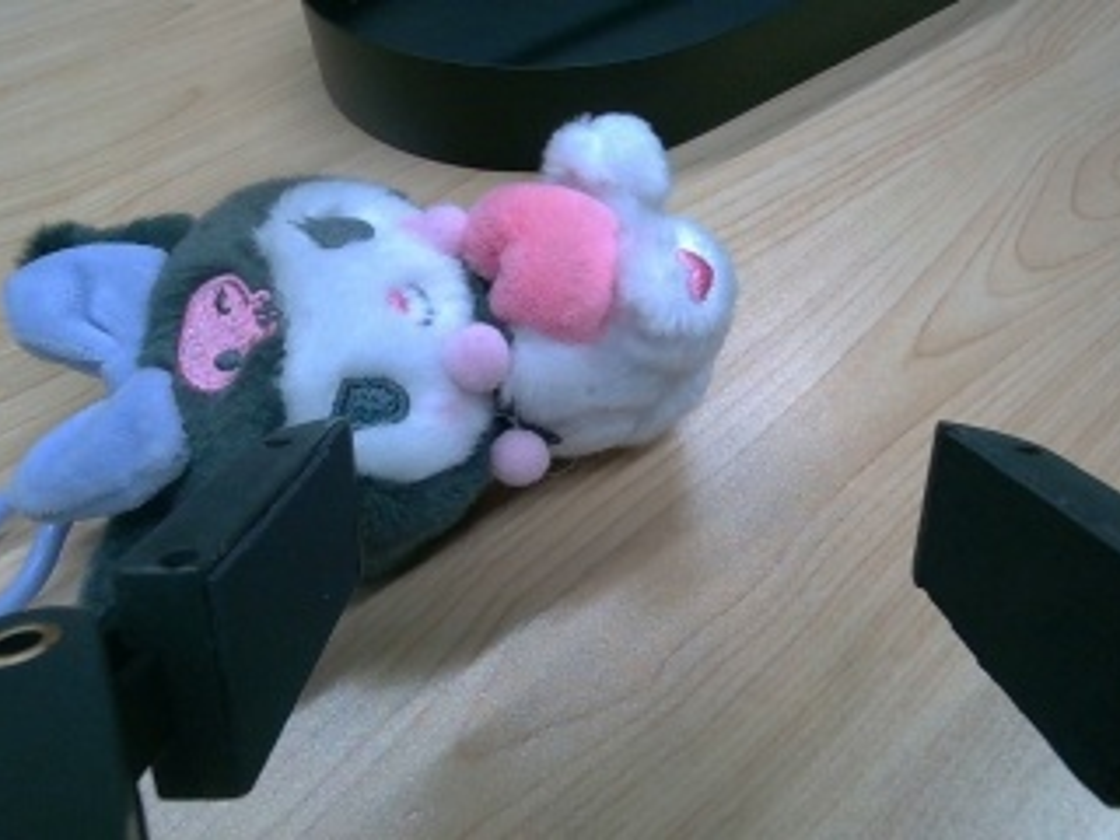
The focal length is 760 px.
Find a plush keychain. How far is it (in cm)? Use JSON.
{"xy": [502, 327], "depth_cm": 12.2}
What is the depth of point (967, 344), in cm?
17.4
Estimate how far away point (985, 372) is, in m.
0.169
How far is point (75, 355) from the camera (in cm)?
12.1
